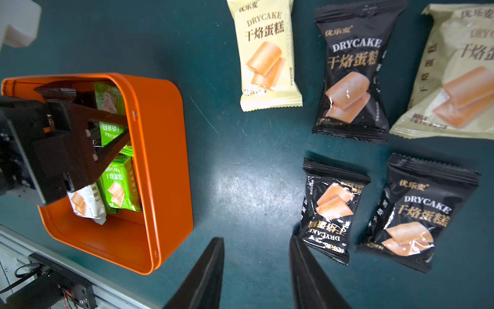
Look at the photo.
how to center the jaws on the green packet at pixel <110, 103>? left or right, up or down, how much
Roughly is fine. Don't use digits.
Left six inches / up two inches.

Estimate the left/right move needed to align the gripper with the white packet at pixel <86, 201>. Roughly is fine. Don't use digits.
Left nine inches.

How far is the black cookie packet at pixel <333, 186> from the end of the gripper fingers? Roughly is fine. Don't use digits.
Three inches.

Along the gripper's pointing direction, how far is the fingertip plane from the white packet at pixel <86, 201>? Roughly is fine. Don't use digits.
Four inches.

